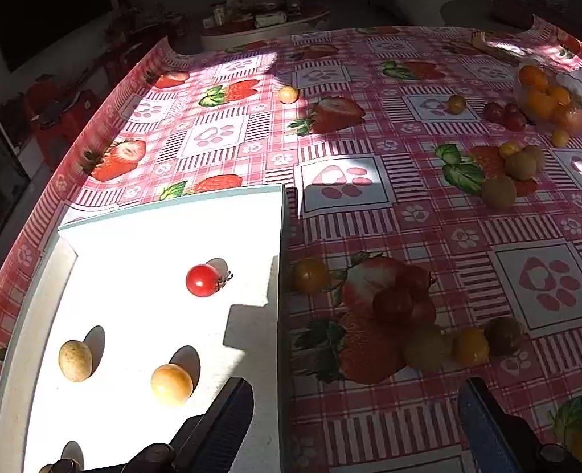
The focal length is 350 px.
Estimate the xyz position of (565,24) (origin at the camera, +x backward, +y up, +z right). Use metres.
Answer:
(-0.753, 0.775, 0.845)

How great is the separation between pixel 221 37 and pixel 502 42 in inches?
56.76

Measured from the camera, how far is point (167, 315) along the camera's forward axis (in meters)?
0.21

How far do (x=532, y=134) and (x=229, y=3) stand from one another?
195.4 cm

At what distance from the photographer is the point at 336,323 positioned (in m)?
0.19

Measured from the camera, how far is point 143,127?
1.418 ft

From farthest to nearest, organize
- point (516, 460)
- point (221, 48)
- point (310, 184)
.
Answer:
point (221, 48) > point (310, 184) > point (516, 460)

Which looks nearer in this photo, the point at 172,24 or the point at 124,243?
the point at 124,243

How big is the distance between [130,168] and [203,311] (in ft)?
0.77

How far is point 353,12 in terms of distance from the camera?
8.668 ft

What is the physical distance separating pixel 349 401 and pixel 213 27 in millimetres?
2094

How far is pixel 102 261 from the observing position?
0.27 m

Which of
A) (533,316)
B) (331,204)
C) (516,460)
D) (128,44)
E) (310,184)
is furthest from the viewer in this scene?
(128,44)

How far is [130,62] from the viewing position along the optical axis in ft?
8.59

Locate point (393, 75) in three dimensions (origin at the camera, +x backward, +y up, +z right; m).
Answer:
(-0.420, 0.218, 0.125)

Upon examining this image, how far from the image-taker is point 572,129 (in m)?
0.27

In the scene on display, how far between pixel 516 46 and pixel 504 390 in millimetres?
658

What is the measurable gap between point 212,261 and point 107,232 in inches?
4.09

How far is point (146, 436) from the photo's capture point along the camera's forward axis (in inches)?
6.35

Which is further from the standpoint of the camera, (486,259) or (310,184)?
(310,184)

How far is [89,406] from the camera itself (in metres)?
0.18

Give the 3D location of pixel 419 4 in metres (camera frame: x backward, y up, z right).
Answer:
(-1.553, 1.324, 0.624)
